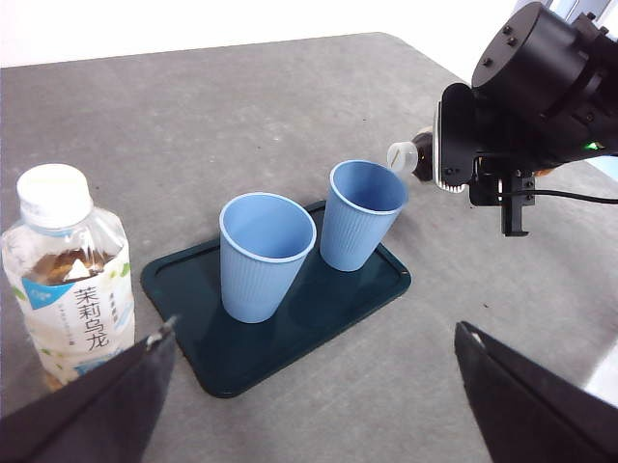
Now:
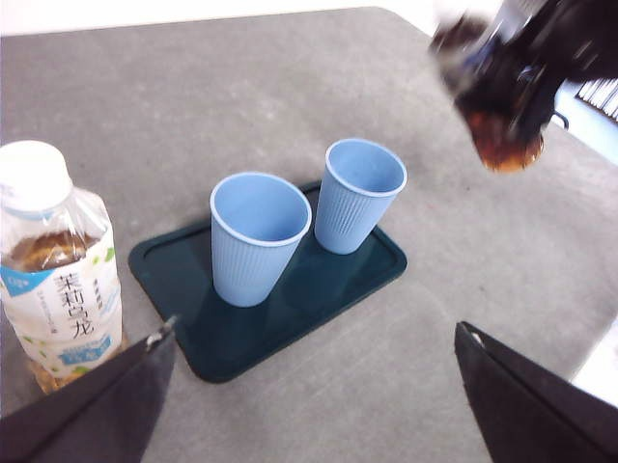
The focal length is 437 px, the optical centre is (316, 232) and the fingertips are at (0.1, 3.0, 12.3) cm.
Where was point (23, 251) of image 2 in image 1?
[46, 266]
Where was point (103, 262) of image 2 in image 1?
[119, 277]
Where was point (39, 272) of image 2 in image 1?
[61, 285]
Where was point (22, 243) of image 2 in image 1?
[45, 259]
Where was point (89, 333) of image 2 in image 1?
[104, 345]
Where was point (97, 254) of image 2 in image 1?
[114, 268]
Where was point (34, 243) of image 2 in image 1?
[56, 259]
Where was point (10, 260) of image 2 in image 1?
[34, 274]
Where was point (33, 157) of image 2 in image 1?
[57, 179]
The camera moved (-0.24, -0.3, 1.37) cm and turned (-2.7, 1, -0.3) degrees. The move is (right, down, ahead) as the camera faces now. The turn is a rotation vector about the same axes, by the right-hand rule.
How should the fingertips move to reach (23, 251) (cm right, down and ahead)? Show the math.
Match in image 1: (46, 266)
Lens distortion: small
Without the rotation = (46, 266) rotated by (2.7, -1, 0.3) degrees = (36, 244)
Disparity in x = 36 − 23 = 13 px
Pixels from centre = 36 − 316 = -280 px
Depth = (focal length × move right − pixels from centre × move ahead) / disparity = (437 × (-0.24) − (-280) × 1.37) / 13 = (-104.88 − (-383.6)) / 13 = 278.72 / 13 = 21.4 cm
Right of the camera = (x − centre x) × depth / focal length = (23 − 316) × 21.4 / 437 = -14.3 cm
Down from the camera = (y − centre y) × depth / focal length = (251 − 232) × 21.4 / 437 = 0.9 cm
From the fingertips = (right, down, depth) − fingertips = (-14.3, 0.9, 21.4) − (0.1, 3.0, 12.3) = (-14.4, -2.1, 9.1) cm
Between the fingers? no
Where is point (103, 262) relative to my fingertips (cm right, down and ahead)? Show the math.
Match in image 1: (119, 277)
Lens distortion: small
Without the rotation = (119, 277) rotated by (2.7, -1, 0.3) degrees = (110, 255)
Disparity in x = 110 − 103 = 7 px, too small to triangulate
Depth by eye ≈ 23.8 cm
Right of the camera = (x − centre x) × depth / focal length = (103 − 316) × 23.8 / 437 = -11.6 cm
Down from the camera = (y − centre y) × depth / focal length = (262 − 232) × 23.8 / 437 = 1.6 cm
From the fingertips = (right, down, depth) − fingertips = (-11.6, 1.6, 23.8) − (0.1, 3.0, 12.3) = (-11.7, -1.4, 11.5) cm
Between the fingers? no
